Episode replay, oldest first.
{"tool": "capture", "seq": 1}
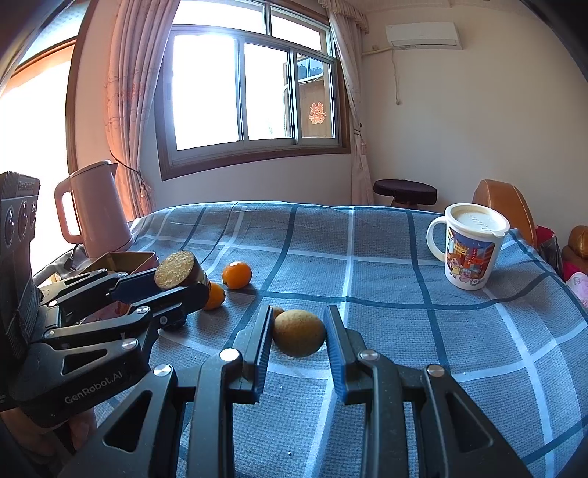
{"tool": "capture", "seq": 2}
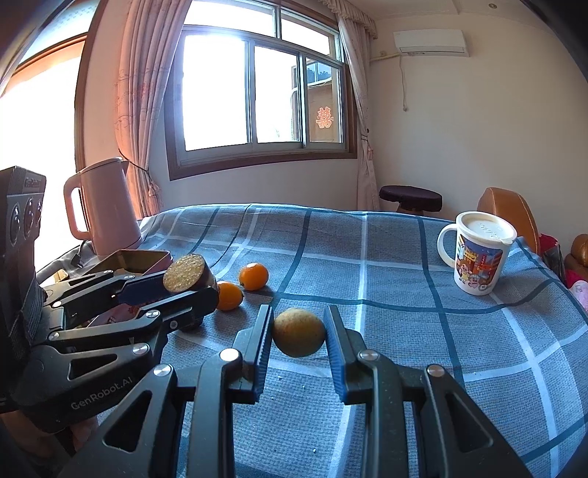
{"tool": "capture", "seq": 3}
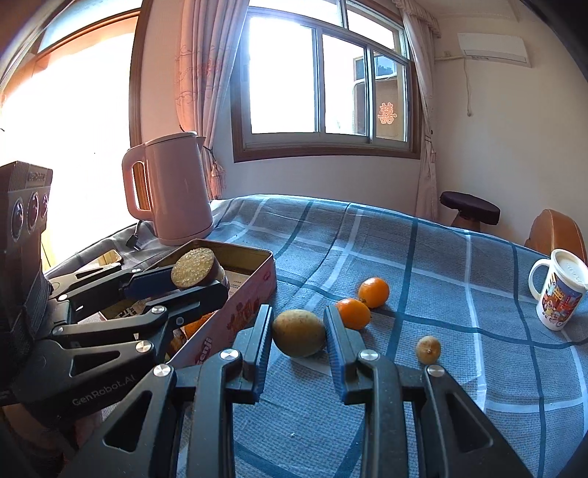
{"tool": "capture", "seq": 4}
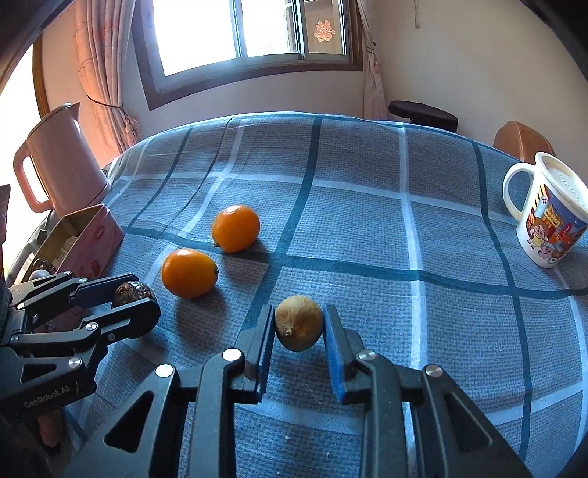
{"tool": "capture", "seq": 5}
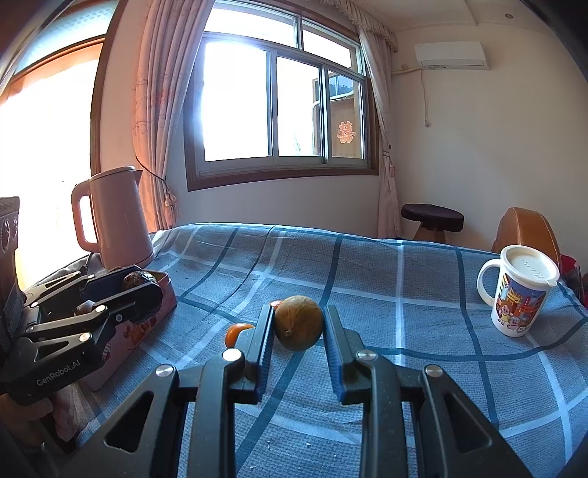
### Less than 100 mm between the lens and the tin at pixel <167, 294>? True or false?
False

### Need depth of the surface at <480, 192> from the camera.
Around 1577 mm

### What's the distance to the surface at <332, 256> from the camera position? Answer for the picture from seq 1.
Around 351 mm

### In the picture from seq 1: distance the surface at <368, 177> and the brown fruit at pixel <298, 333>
Around 2440 mm

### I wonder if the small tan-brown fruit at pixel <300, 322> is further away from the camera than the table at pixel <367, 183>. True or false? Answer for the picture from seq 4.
False

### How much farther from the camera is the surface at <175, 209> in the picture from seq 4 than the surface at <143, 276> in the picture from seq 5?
93 mm

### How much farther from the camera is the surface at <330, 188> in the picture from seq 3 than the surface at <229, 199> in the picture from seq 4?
1305 mm

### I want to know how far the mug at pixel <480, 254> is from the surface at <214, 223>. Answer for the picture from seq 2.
Around 476 mm

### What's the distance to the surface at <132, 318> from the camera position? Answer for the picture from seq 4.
Around 104 mm

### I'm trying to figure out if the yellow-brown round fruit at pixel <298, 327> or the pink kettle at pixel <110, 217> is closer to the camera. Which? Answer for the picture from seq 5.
The yellow-brown round fruit

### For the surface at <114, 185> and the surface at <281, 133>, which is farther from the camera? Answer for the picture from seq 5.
The surface at <281, 133>

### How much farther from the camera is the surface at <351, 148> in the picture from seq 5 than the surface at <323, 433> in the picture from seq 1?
1887 mm

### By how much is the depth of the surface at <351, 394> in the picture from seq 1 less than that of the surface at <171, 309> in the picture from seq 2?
45 mm

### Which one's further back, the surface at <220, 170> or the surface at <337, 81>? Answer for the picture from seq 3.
The surface at <337, 81>

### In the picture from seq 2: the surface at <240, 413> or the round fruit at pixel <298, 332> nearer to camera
The round fruit at pixel <298, 332>

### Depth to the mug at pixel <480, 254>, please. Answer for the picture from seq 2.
Around 219 mm

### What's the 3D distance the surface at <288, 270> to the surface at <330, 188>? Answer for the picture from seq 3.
Around 1312 mm

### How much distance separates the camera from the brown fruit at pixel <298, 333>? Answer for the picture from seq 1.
Around 102 mm

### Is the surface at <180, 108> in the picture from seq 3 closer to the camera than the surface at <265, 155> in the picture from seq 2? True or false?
True

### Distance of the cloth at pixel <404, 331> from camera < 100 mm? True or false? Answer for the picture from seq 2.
False

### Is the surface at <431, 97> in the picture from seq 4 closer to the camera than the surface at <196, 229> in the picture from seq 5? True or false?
False

